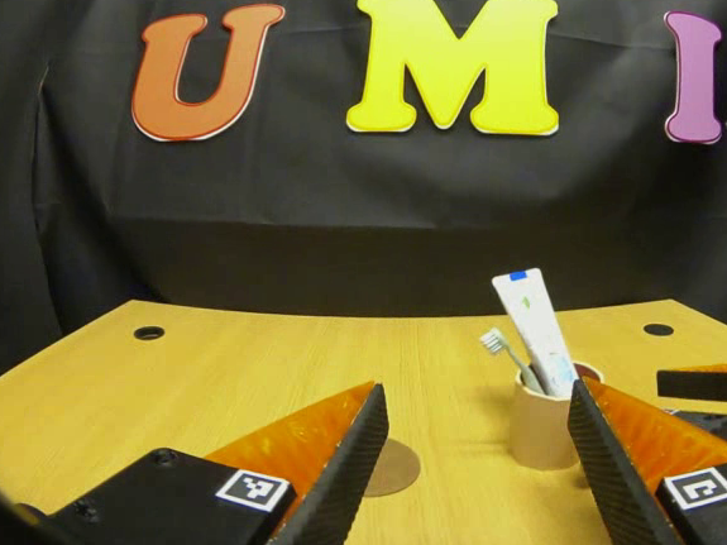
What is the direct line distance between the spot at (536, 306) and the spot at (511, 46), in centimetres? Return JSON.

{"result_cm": 50.0}

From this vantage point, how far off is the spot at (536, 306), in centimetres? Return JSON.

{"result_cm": 33.8}

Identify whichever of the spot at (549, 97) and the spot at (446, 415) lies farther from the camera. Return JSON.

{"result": "spot at (549, 97)"}

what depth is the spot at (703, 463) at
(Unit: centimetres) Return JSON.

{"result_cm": 6.6}

